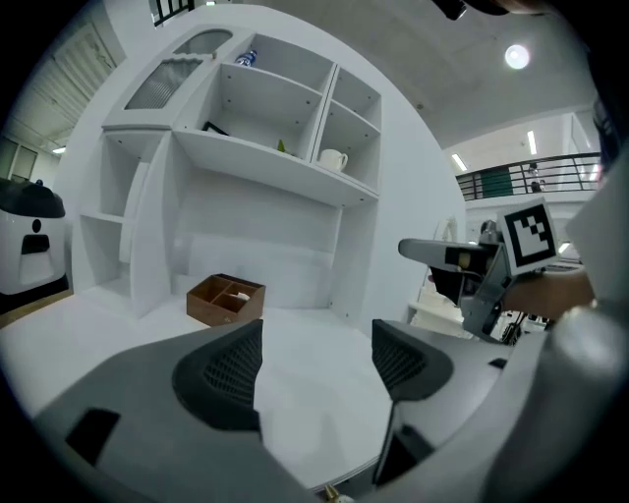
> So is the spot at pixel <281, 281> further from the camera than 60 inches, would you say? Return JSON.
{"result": false}
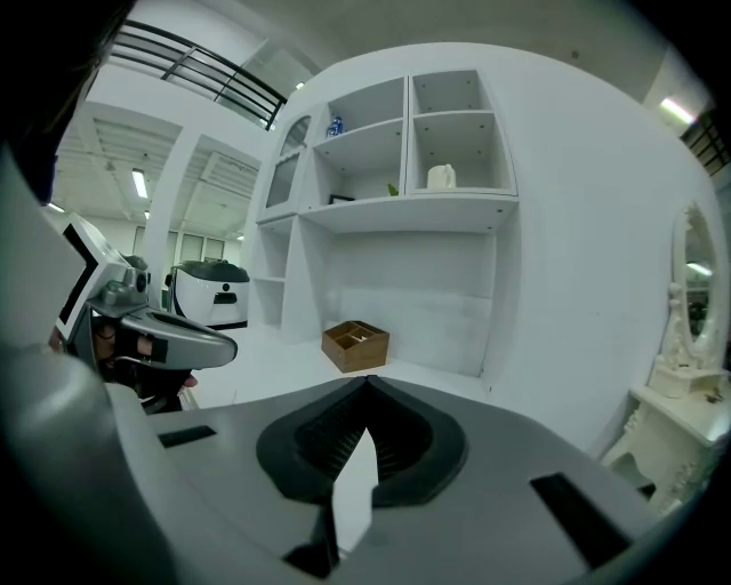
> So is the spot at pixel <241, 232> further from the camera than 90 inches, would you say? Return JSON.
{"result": true}
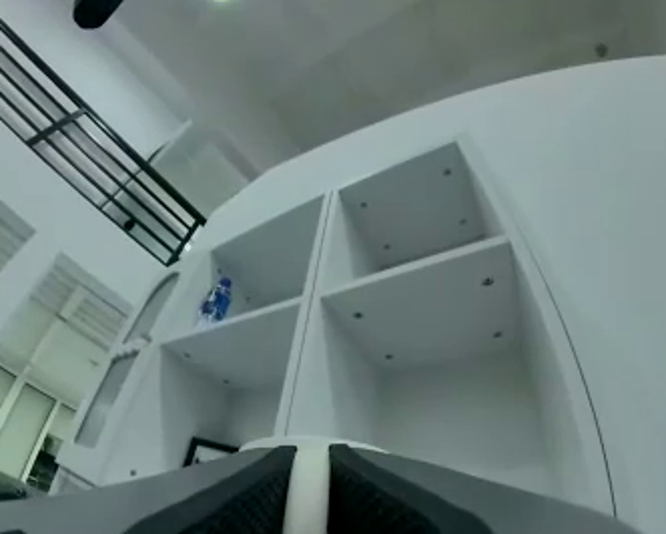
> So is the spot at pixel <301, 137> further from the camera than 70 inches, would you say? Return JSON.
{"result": true}
